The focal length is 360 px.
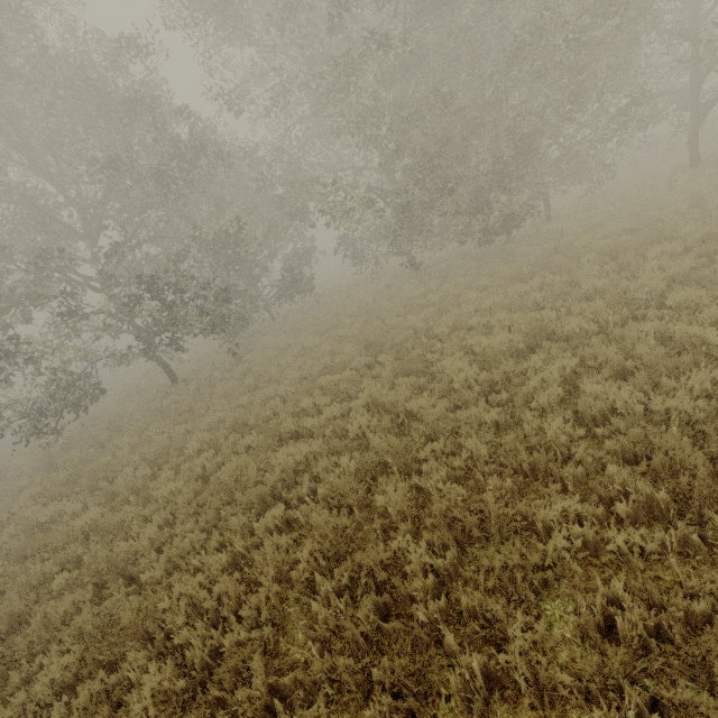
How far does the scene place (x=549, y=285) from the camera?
10023 millimetres

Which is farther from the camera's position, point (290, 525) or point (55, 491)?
point (55, 491)

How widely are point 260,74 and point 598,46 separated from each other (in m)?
12.3

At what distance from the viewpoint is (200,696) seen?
348 cm

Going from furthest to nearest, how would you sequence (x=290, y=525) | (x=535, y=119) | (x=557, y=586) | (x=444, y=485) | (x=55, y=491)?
(x=535, y=119) → (x=55, y=491) → (x=290, y=525) → (x=444, y=485) → (x=557, y=586)

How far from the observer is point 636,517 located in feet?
12.1

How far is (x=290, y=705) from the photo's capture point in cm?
345

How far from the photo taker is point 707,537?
324 cm

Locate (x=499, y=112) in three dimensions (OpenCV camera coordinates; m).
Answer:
(5.61, -9.82, 14.31)

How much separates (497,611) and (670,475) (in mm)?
2423

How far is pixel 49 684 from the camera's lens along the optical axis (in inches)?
172

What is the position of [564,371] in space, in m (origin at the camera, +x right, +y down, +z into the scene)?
(3.58, 0.22, 6.24)

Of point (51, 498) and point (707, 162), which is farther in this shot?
point (707, 162)

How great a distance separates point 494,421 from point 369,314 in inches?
403

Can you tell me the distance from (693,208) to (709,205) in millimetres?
488

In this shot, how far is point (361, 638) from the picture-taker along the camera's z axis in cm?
320

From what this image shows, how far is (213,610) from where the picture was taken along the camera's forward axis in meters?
4.42

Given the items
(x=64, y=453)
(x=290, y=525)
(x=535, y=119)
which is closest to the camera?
(x=290, y=525)

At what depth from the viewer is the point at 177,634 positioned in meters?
4.42

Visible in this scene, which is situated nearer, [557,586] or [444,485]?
[557,586]

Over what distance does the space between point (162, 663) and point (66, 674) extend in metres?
1.43

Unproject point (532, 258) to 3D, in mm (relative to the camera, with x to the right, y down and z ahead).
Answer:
(6435, -3728, 13328)

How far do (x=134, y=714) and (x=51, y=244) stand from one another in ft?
57.2
